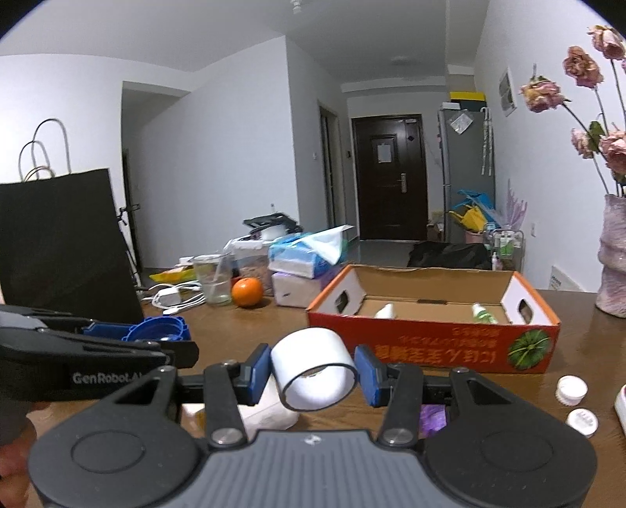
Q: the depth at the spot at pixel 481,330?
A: The spot at pixel 481,330 sits 291mm from the camera.
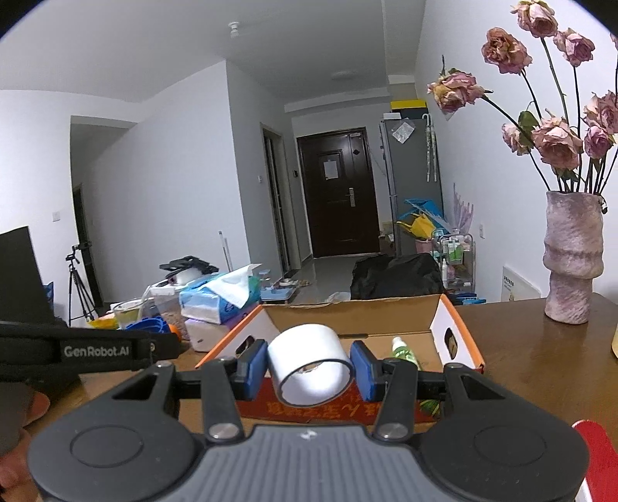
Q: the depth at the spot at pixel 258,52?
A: The spot at pixel 258,52 sits 2338mm from the camera.
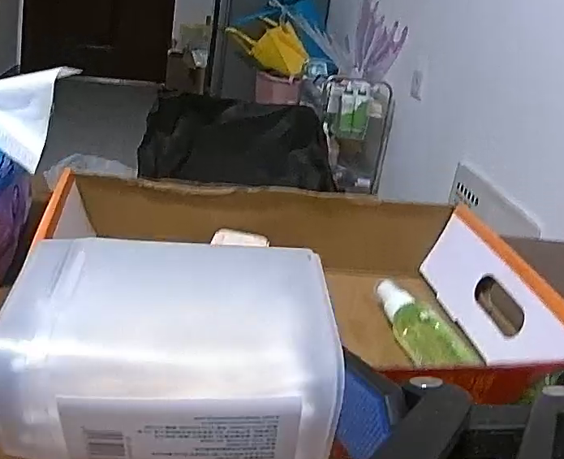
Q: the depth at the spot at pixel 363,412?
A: The spot at pixel 363,412 sits 121mm from the camera.
